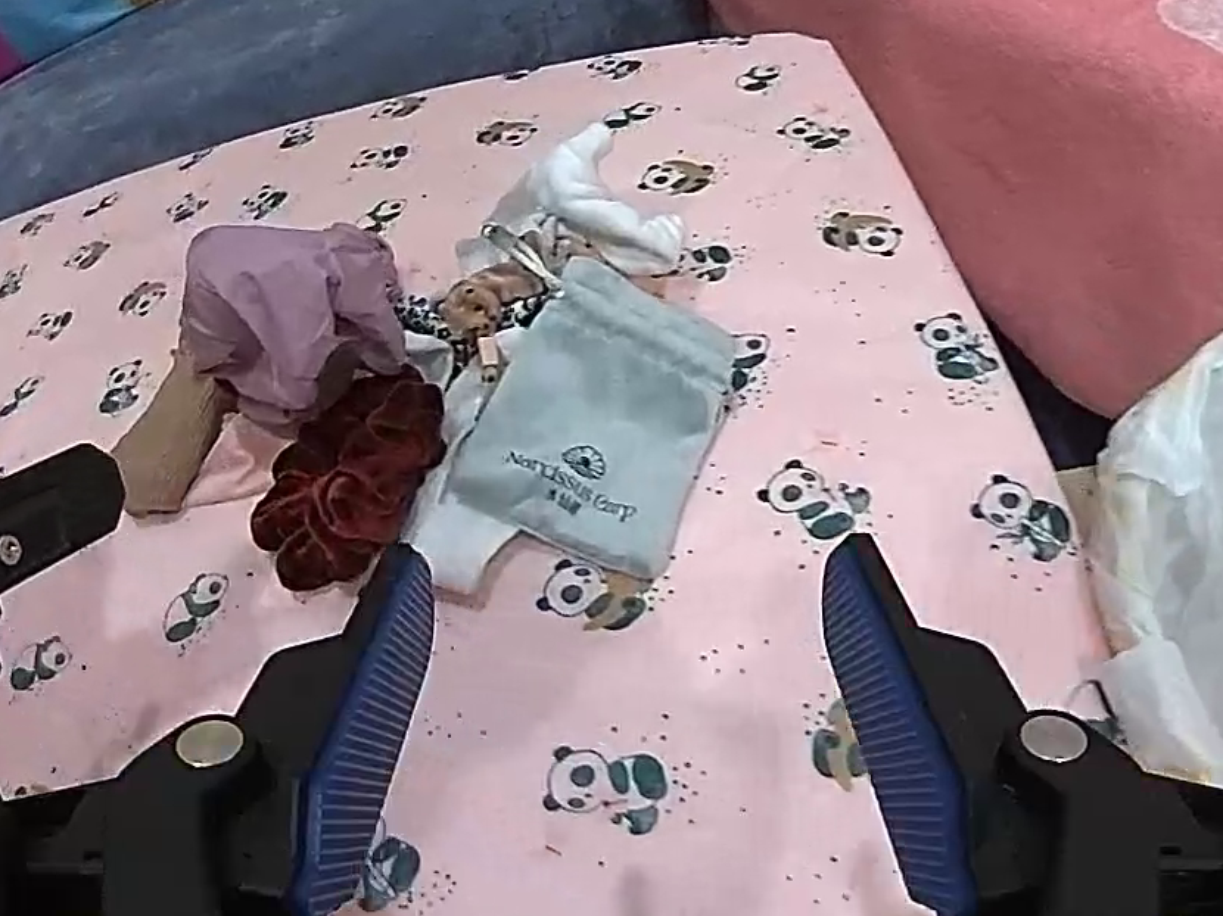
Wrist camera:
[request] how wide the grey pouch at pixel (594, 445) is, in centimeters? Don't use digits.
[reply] eight centimetres
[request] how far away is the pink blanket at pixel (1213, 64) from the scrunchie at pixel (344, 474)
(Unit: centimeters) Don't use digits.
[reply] forty-three centimetres
